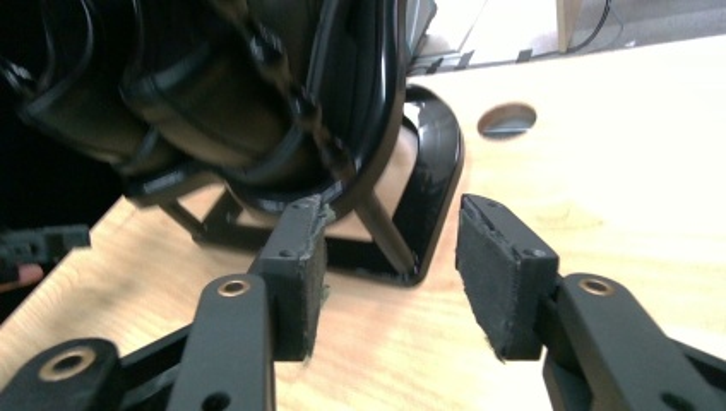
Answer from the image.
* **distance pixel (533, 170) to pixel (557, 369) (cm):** 23.8
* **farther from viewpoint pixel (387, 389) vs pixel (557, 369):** pixel (387, 389)
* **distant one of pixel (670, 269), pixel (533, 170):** pixel (533, 170)
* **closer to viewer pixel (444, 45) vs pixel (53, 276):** pixel (53, 276)
